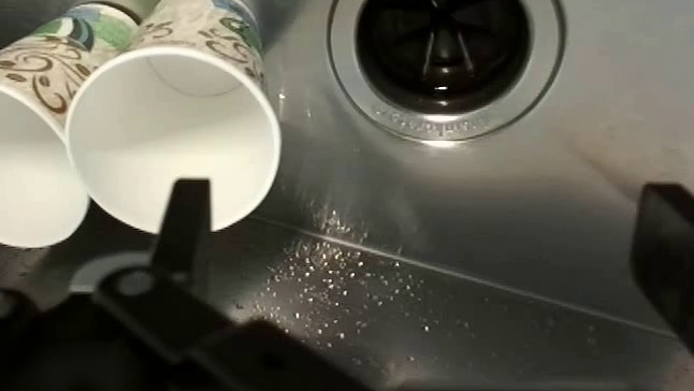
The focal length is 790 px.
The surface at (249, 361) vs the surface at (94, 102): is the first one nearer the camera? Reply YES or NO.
YES.
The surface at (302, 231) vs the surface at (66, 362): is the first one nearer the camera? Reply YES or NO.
NO.
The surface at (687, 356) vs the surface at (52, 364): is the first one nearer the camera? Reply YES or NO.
NO.
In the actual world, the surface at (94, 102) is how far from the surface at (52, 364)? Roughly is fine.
About 0.23 metres.
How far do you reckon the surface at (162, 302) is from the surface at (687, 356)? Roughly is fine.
About 0.43 metres.
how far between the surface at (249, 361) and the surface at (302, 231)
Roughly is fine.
About 0.39 metres.
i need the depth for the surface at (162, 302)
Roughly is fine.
About 0.11 metres.
